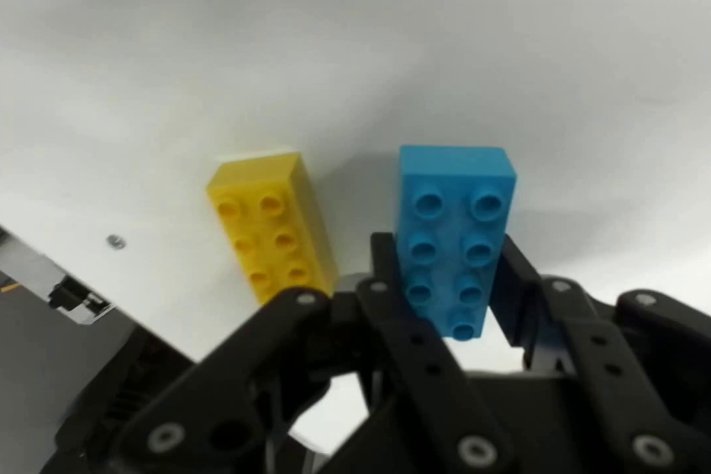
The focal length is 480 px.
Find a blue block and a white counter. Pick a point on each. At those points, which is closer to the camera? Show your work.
Blue block: at (455, 197), depth: about 13.8 cm
White counter: at (93, 112), depth: about 17.7 cm
Compare the depths: 13.8 < 17.7
Closer to the camera: blue block
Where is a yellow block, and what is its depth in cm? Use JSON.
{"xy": [272, 224], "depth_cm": 16.6}
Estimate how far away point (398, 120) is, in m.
0.167
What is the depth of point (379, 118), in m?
0.167
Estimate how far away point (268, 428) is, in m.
0.100
